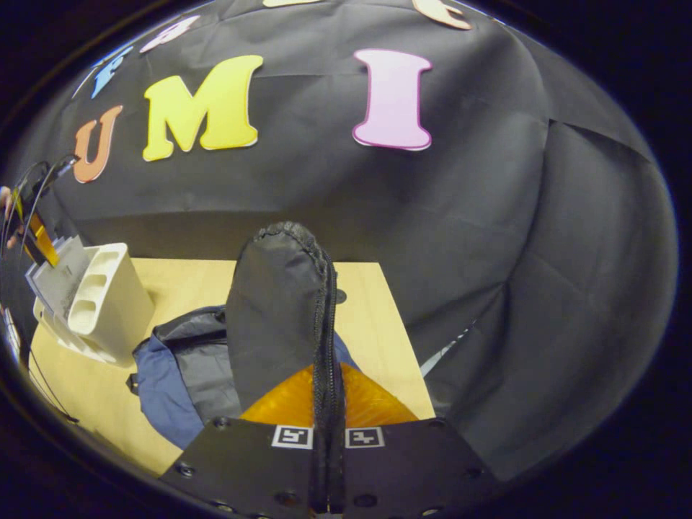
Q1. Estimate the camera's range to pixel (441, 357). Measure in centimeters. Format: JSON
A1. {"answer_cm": 98.8}

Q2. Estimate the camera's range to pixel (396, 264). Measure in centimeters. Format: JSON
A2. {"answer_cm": 70.6}

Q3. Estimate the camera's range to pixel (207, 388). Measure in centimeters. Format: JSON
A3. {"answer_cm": 28.8}

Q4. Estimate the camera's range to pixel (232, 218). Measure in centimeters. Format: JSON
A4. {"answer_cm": 57.1}

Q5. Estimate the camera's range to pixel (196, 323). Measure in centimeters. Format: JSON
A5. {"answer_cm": 34.8}

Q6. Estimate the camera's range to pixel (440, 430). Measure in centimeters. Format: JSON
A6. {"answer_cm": 5.7}

